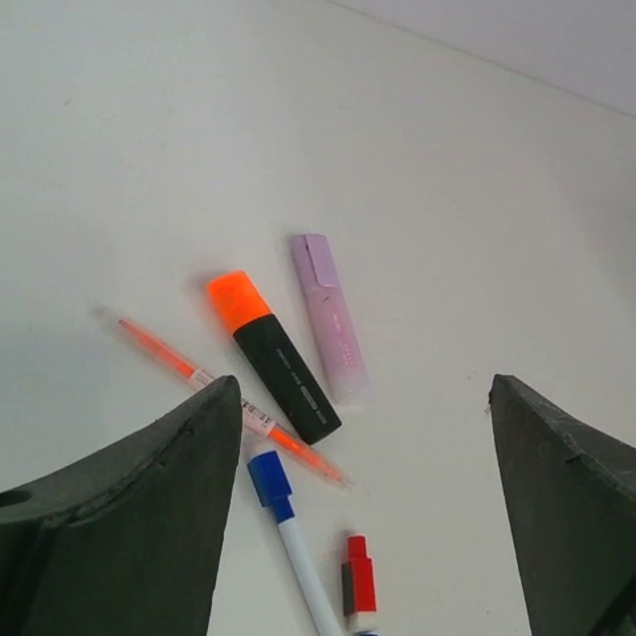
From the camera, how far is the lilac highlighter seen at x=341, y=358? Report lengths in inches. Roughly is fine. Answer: It's 13 in away.
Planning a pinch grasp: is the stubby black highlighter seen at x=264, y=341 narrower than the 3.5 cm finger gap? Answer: yes
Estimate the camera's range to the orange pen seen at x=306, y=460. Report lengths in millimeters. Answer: I'd say 300 mm.
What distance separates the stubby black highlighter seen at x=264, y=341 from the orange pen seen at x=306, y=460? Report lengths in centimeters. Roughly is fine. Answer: Roughly 7 cm in a straight line.
